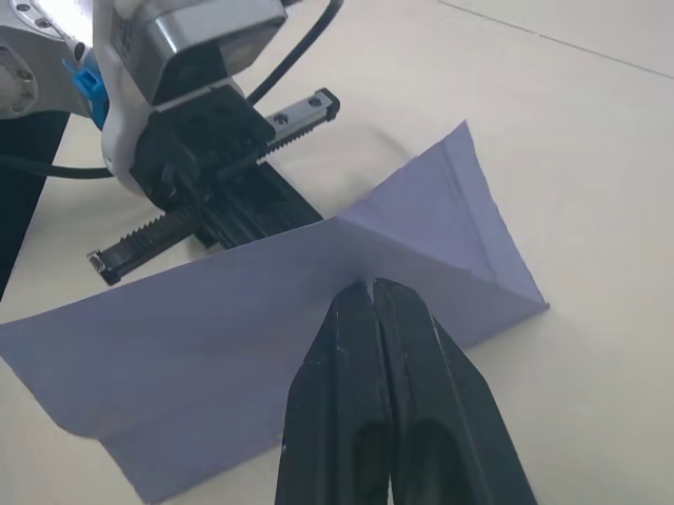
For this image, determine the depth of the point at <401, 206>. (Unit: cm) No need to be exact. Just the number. 12
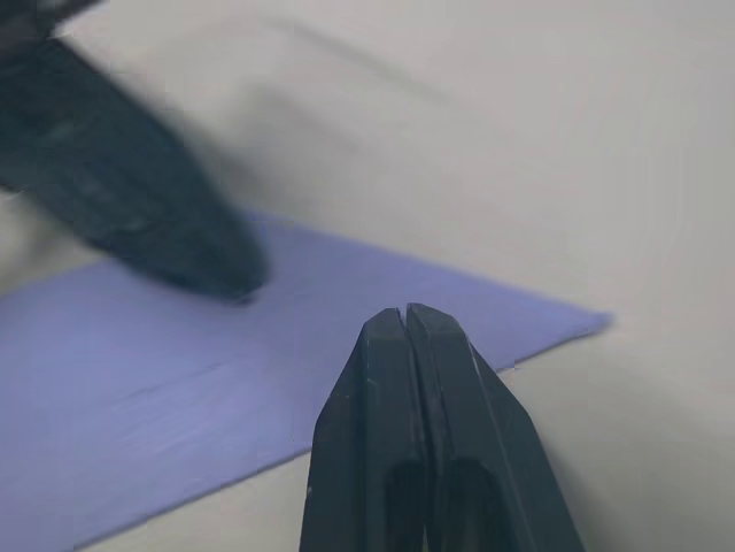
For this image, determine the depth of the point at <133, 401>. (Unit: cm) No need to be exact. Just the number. 10
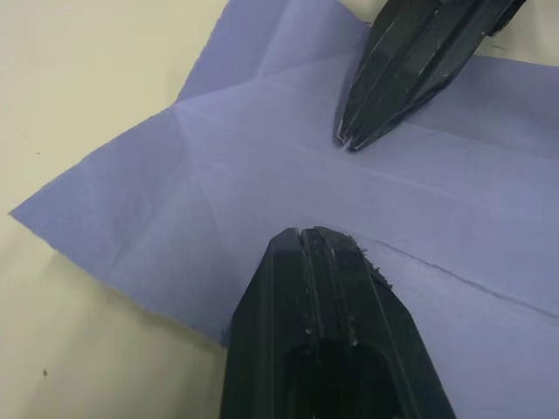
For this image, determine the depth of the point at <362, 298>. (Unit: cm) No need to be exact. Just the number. 6
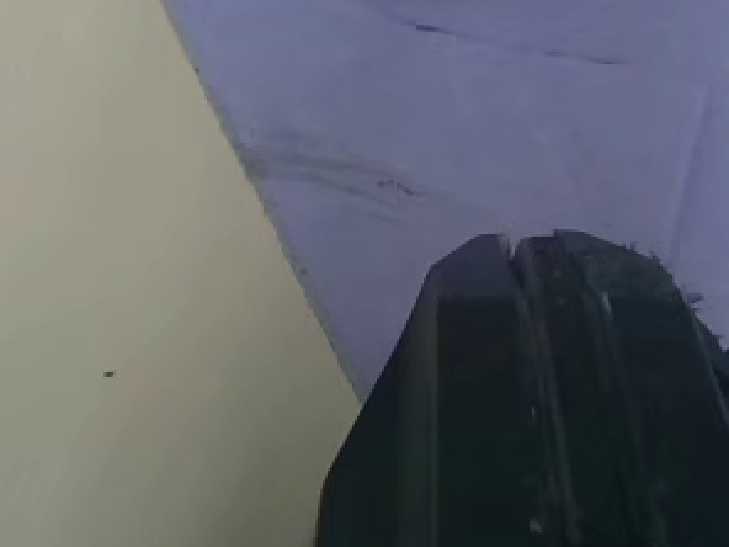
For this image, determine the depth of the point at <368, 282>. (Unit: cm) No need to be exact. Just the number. 10
